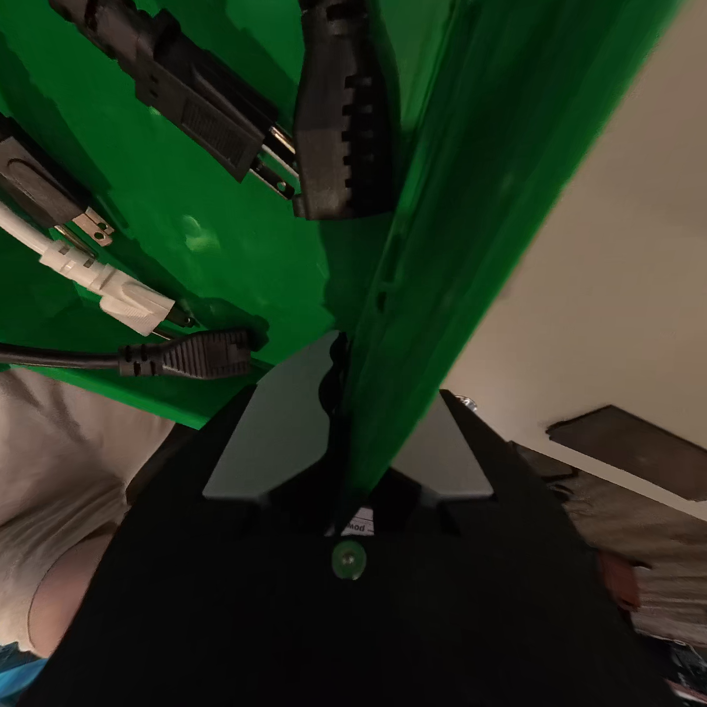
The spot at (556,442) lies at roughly 0.343 meters from the camera.
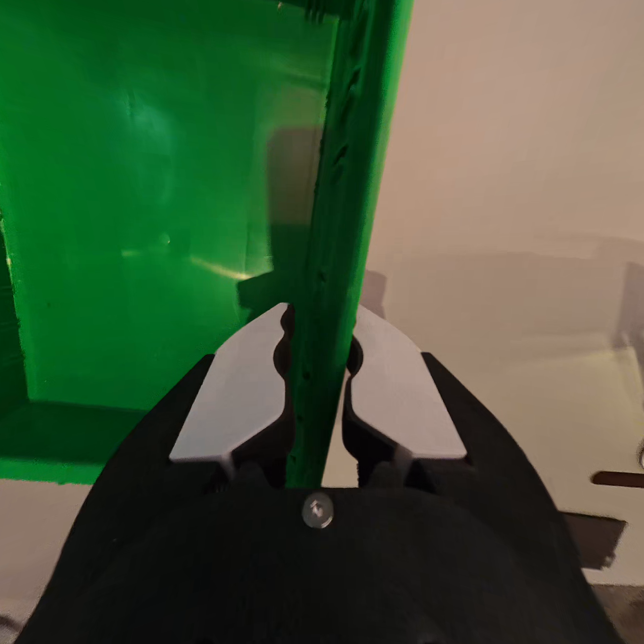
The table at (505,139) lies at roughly 0.171 meters from the camera.
